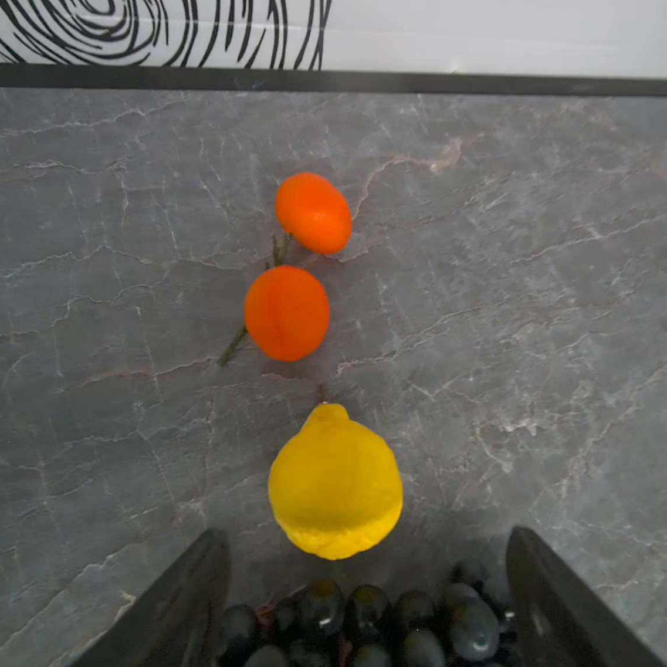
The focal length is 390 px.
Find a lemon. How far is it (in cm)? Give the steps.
Pixel: (336, 494)
Opposite edges: (284, 447), (388, 532)
Apparent size = √((388 − 284)² + (532 − 447)²) = 134 px
Physical size ≈ 5.2 cm
Distance from the camera = focal length × physical size / apparent size = 390 × 5.2 / 134 = 15.1 cm
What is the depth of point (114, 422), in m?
0.187
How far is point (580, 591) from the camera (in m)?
0.071
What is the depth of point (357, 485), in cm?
14.9
